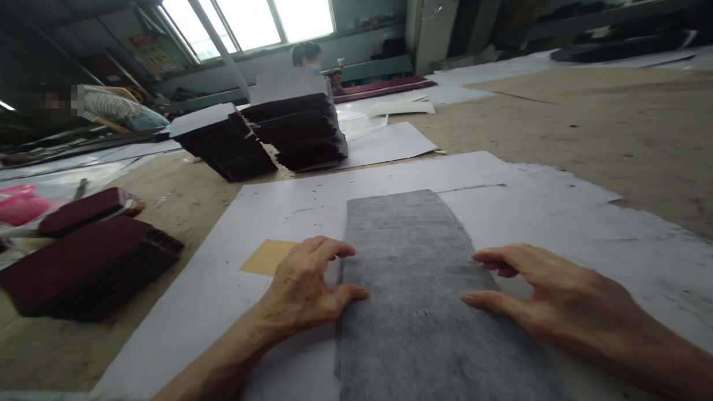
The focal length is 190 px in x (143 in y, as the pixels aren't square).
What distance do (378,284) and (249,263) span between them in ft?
0.642

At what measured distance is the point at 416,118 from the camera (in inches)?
26.46

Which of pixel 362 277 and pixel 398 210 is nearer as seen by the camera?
pixel 362 277

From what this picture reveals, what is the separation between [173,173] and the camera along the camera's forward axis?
562mm

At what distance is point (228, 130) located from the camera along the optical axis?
1.203 ft

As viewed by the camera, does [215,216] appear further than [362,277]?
Yes

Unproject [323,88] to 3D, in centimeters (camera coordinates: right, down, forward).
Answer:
(-6.5, -29.2, 35.3)

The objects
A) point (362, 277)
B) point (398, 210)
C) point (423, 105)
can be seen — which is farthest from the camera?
point (423, 105)

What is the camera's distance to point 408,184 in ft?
1.249

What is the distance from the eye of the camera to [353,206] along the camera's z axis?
0.345 m

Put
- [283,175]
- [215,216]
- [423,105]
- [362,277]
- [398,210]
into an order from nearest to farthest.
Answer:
[362,277], [398,210], [215,216], [283,175], [423,105]

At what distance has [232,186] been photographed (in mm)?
470

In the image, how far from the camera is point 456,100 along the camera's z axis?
0.735 metres

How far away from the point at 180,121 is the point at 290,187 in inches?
12.17

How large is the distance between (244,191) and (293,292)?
39.0 centimetres

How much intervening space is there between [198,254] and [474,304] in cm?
39.3

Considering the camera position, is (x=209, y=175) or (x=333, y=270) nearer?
(x=333, y=270)

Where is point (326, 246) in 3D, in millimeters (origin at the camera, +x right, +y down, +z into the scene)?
(-32, 65, 197)

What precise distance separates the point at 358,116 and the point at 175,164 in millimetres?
753

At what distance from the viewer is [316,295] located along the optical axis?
162mm

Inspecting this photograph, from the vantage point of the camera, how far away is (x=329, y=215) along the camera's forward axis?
1.105 ft

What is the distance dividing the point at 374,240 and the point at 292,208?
0.190 meters

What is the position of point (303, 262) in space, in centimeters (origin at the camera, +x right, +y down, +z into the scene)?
(-5.1, 7.8, 17.2)
